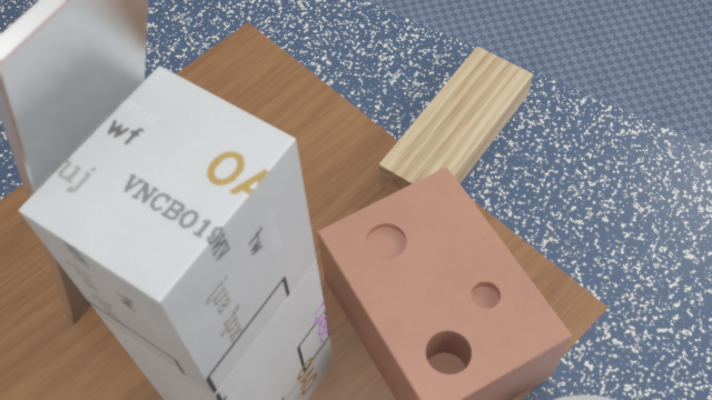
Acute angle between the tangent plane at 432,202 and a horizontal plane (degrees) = 0
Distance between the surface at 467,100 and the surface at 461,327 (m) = 0.14
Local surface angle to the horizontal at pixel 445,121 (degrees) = 0
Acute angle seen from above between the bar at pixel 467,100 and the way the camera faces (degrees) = 39
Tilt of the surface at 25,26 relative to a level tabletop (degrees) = 20
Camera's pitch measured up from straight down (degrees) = 31
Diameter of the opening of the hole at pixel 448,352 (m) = 0.02
